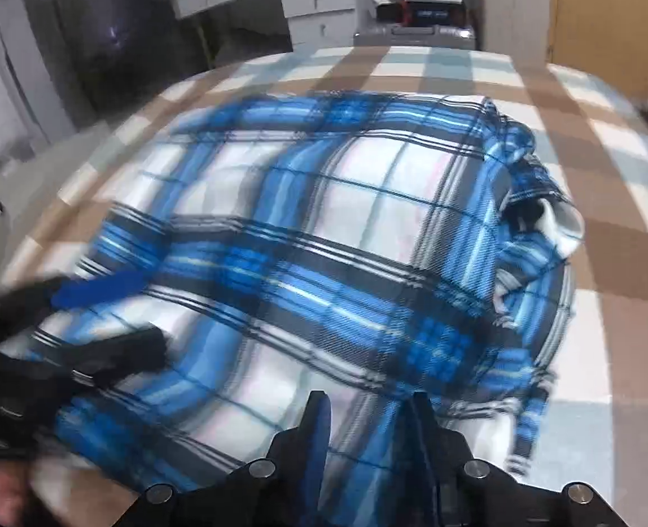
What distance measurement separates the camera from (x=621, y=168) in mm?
213

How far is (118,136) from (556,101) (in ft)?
1.941

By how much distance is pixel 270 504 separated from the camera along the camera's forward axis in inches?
2.59

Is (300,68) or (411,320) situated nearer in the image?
(411,320)

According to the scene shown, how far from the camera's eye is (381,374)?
12.8 cm

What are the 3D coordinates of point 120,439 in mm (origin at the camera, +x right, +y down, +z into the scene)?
(-90, 69, 117)

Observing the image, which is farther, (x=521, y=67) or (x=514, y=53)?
(x=514, y=53)

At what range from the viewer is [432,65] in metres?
0.380

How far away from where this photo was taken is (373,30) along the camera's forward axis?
114.4 centimetres

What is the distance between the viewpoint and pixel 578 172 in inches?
8.54

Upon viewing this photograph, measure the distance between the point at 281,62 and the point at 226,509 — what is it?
583mm

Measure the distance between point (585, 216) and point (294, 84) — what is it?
35.3 cm

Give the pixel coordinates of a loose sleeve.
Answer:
(535, 234)

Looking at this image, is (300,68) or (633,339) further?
(300,68)

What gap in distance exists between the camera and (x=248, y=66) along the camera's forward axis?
1.730 feet

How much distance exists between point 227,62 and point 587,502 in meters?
2.088

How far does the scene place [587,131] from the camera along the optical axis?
0.250 metres

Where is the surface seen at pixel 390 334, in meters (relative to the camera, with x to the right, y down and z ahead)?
(0.026, 0.028, 0.133)
